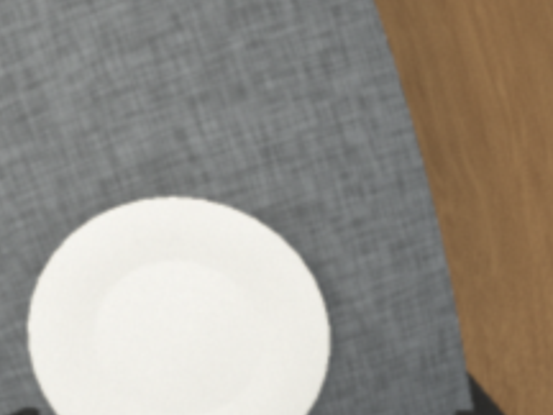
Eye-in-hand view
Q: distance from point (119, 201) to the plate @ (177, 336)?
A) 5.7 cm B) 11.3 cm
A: B) 11.3 cm
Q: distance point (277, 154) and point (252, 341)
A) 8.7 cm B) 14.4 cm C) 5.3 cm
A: B) 14.4 cm
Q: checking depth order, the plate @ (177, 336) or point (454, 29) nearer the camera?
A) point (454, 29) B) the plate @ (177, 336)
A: B) the plate @ (177, 336)
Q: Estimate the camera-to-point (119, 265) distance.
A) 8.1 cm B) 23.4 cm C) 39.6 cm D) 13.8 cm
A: C) 39.6 cm
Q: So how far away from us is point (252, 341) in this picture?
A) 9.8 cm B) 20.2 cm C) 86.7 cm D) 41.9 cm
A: D) 41.9 cm
